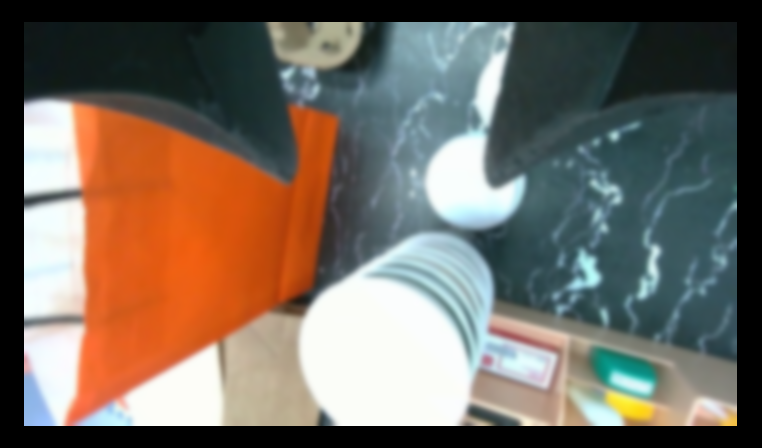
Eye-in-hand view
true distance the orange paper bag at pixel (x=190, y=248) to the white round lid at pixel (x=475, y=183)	236 mm
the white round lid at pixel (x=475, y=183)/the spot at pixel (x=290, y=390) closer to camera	the white round lid at pixel (x=475, y=183)
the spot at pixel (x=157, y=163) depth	209 mm
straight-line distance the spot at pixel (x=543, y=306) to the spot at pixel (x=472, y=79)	237 mm
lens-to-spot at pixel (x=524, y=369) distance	339 mm
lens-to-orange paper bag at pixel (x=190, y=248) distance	248 mm
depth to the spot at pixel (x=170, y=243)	230 mm
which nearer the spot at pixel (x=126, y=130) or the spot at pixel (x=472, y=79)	the spot at pixel (x=126, y=130)
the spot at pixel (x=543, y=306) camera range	367 mm
